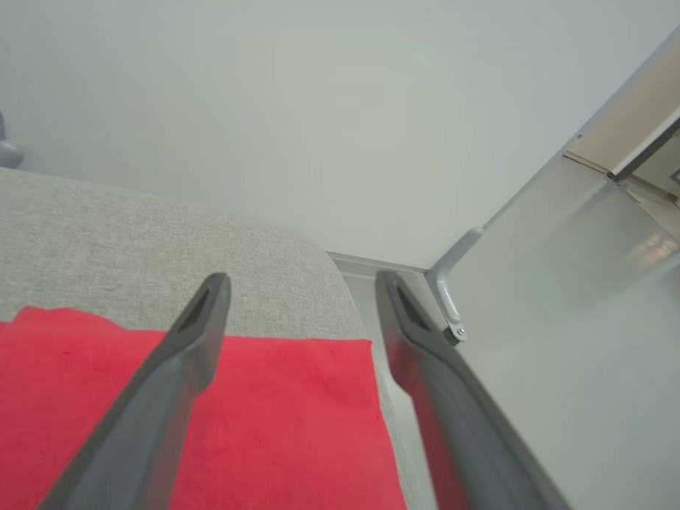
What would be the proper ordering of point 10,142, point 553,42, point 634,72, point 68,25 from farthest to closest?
point 634,72 > point 553,42 > point 10,142 > point 68,25

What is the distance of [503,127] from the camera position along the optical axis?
77.4 centimetres

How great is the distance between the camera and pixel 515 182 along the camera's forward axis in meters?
0.898

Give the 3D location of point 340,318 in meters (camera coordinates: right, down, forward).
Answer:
(-0.001, 0.055, 0.318)

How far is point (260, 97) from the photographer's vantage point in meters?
0.563

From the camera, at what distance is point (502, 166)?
863 millimetres

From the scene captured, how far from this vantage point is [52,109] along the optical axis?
47.5 cm

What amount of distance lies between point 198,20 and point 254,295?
409 millimetres

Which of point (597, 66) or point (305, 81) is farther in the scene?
point (597, 66)

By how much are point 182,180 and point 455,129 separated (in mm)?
527

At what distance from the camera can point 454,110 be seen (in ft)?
2.307

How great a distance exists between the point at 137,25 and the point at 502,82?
0.607 m

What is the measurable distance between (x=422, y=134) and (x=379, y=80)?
155 millimetres

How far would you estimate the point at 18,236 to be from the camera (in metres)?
0.203

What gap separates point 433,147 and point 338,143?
203mm

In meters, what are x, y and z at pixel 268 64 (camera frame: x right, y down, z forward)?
(-0.106, -0.284, 0.532)

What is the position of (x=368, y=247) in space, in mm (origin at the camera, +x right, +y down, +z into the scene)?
(69, -18, 930)

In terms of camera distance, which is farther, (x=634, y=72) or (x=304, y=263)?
(x=634, y=72)

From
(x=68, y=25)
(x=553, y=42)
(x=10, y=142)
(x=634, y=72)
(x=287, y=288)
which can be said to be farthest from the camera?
(x=634, y=72)

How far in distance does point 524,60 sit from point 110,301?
745mm

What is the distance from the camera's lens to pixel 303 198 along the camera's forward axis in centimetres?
74.6

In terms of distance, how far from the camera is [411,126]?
0.700 metres

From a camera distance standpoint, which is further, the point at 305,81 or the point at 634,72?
the point at 634,72
